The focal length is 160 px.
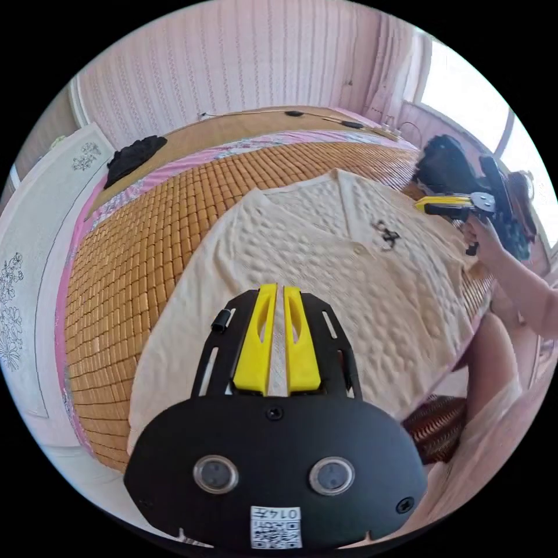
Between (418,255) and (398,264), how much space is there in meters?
0.098

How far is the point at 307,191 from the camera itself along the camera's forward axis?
1.523 feet

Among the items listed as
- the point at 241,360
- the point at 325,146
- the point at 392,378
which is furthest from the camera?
the point at 325,146

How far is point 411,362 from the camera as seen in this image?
10.17 inches

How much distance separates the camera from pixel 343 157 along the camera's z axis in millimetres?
592

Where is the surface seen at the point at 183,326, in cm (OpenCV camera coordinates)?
(-20.7, 8.9, 30.8)

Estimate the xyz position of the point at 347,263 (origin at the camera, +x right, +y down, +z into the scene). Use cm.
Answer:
(15.6, -5.1, 36.0)

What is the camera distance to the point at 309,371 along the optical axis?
66 mm

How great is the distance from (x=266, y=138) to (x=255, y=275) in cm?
85.6

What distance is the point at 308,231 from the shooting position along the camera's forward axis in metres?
0.398

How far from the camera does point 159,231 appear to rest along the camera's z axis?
16.66 inches

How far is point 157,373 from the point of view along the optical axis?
0.876ft

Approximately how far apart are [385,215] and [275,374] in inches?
21.12

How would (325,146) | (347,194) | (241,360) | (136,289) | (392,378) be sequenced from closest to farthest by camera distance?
(241,360), (392,378), (136,289), (347,194), (325,146)

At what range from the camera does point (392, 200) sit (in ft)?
1.544

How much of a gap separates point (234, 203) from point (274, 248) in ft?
0.699

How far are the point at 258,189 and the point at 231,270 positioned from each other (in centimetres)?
30.2

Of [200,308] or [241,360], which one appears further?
[200,308]

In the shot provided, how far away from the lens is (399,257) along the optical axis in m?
0.367

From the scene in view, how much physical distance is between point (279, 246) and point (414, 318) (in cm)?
36.0

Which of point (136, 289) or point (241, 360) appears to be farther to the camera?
point (136, 289)

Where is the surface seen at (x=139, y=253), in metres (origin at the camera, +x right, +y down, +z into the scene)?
(-0.446, -0.101, 0.399)

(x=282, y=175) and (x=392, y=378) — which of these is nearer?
(x=392, y=378)
